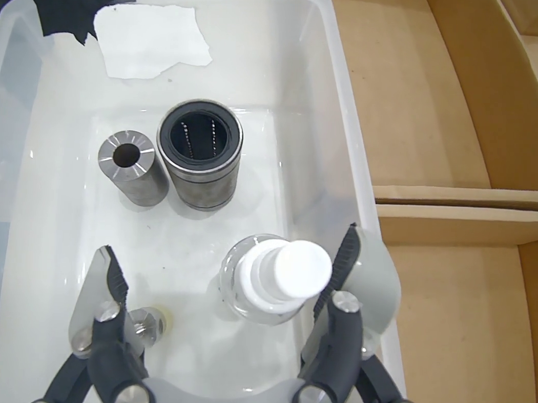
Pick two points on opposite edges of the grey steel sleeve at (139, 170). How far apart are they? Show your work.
Real span ≈ 5.7 cm
Edges: (108, 137), (164, 196)
Apparent span = √((164 − 108)² + (196 − 137)²) = 81 px
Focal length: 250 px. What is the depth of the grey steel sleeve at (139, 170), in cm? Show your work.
Distance from the camera = focal length × real span ÷ apparent span = 250 × 5.7 ÷ 81 = 17.6 cm
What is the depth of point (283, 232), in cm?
20.8
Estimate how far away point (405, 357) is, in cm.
18.8
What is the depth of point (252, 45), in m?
0.171
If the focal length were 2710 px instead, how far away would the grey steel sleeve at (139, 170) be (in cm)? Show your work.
Distance from the camera = focal length × real span ÷ apparent span = 2710 × 5.7 ÷ 81 = 190.7 cm
